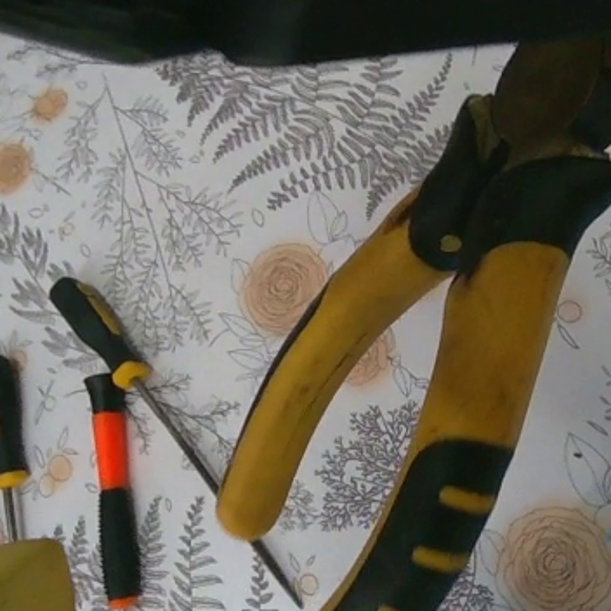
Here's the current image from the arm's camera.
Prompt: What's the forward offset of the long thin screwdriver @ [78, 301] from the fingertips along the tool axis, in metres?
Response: 0.202 m from the fingertips.

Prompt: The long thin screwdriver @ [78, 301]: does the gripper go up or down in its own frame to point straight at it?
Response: It's down.

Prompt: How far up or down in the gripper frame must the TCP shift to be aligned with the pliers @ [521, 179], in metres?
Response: Go 0.051 m up.

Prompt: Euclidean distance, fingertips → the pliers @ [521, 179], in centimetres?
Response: It measures 5.7 cm.

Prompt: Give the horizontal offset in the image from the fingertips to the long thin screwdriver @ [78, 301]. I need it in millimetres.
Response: Just about 114 mm to the left.

